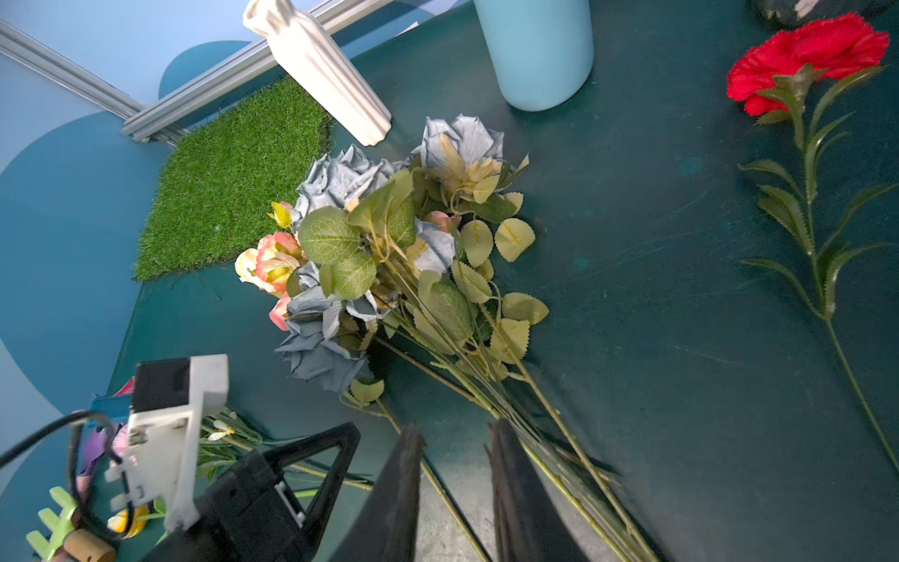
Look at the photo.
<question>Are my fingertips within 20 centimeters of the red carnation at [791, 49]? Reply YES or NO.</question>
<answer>NO</answer>
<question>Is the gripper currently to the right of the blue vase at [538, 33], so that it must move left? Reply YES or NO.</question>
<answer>NO</answer>
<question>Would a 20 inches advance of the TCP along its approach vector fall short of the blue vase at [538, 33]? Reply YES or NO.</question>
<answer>NO</answer>
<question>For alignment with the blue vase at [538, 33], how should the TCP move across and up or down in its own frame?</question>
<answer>right by 7.3 centimeters and up by 13.2 centimeters</answer>
